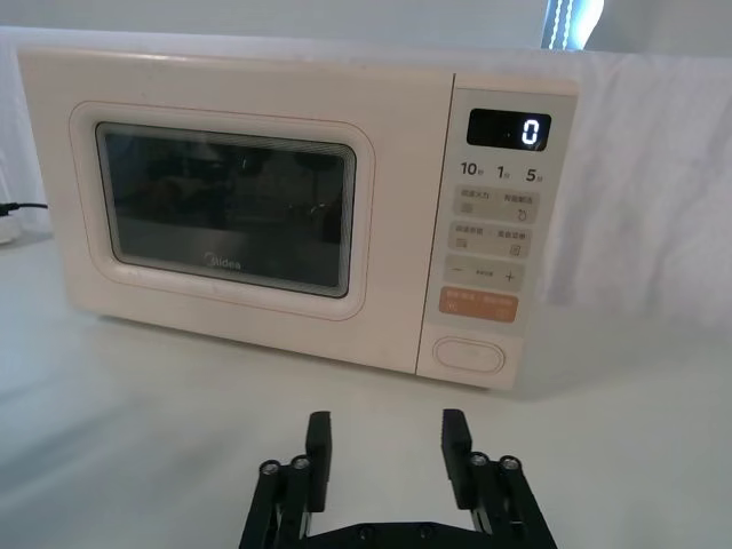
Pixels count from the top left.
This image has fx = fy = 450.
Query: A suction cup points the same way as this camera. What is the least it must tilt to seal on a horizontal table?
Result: ~66 deg.
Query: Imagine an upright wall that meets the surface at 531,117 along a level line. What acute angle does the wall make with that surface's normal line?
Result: ~90 deg.
